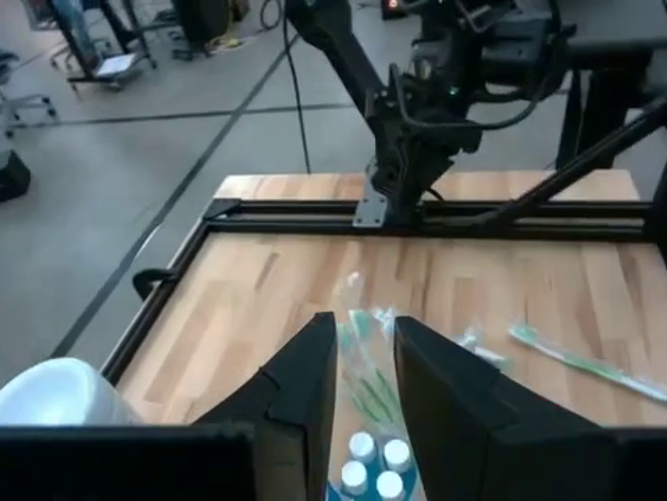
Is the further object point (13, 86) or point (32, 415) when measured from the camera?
point (13, 86)

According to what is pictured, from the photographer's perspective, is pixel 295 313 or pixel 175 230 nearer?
pixel 295 313

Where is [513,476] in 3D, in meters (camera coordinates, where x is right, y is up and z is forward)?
(0.021, -0.026, 0.052)

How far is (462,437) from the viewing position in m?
0.066

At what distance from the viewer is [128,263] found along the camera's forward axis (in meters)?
2.227

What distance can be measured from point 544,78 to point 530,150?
2.048 m

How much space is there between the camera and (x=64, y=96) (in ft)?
13.661

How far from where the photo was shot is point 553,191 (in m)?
0.649

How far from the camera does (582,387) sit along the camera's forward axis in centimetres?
51.2

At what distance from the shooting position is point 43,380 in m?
0.378

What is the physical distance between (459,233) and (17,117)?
452.5 cm

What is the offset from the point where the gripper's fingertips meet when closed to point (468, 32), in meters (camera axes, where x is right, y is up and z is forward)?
(0.126, 0.235, 0.338)

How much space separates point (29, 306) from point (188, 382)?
6.452ft

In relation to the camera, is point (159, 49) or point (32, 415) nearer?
point (32, 415)

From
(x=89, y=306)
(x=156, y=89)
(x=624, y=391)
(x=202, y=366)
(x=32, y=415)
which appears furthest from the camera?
(x=156, y=89)

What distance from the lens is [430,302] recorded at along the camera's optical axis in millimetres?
640

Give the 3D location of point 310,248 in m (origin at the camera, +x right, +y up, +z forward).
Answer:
(-0.040, 0.003, 0.768)

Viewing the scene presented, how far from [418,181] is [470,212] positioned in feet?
0.479

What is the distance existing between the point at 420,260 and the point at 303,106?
2.722 meters

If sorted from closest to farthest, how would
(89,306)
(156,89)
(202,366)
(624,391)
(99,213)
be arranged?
(624,391)
(202,366)
(89,306)
(99,213)
(156,89)

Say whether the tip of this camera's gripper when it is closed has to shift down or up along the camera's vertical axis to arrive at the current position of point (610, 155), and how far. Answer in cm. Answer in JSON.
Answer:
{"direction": "up", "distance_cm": 14.6}

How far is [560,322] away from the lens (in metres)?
0.578

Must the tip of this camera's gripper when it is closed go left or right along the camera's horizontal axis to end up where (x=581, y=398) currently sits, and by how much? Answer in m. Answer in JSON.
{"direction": "right", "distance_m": 0.269}

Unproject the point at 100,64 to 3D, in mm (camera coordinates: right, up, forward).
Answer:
(-2179, 1735, 4144)

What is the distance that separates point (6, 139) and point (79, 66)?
105.5 centimetres

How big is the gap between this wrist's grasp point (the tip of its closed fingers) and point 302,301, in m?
0.580

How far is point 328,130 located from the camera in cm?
287.2
